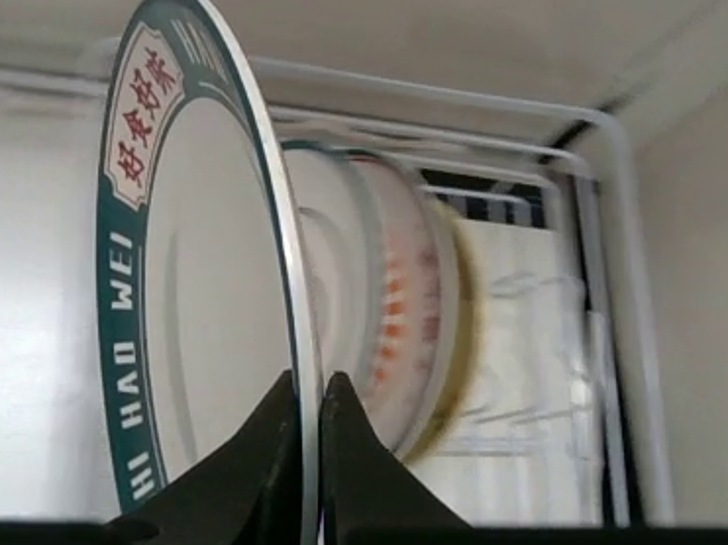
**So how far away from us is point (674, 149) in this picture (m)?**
0.554

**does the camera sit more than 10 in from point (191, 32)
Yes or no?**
no

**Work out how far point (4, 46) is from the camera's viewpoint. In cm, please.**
46.2

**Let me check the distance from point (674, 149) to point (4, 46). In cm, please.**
45.0

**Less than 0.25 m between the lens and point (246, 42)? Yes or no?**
no

